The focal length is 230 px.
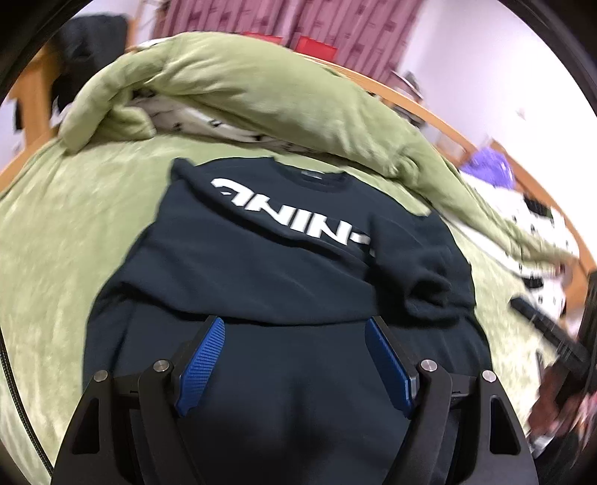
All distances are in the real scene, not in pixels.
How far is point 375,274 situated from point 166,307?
0.250 meters

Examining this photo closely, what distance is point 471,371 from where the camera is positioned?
0.240 metres

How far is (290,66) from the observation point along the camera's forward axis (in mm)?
364

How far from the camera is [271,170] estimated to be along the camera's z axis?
398mm

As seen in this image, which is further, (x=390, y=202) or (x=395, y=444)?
(x=390, y=202)

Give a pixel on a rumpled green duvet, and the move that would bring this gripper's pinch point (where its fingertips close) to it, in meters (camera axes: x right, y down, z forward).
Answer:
[231, 86], offset (-0.123, -0.374, 0.212)

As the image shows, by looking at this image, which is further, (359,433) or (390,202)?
(390,202)

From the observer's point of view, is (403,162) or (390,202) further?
(403,162)

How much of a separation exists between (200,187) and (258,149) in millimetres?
249

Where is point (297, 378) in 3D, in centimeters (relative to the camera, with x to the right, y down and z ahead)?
(0.2, 10.9, 19.1)

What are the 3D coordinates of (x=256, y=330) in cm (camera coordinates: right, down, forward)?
(-3.7, 6.8, 21.1)

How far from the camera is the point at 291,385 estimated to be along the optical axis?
186 mm

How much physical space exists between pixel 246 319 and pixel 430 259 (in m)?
0.248

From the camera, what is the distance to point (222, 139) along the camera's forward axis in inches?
18.14

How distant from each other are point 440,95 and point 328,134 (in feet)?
6.287

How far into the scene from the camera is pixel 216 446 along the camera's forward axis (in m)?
0.129

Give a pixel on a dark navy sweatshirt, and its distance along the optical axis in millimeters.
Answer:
[269,269], 259 millimeters

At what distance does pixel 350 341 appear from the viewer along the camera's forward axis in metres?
0.234

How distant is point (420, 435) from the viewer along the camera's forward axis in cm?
4.3
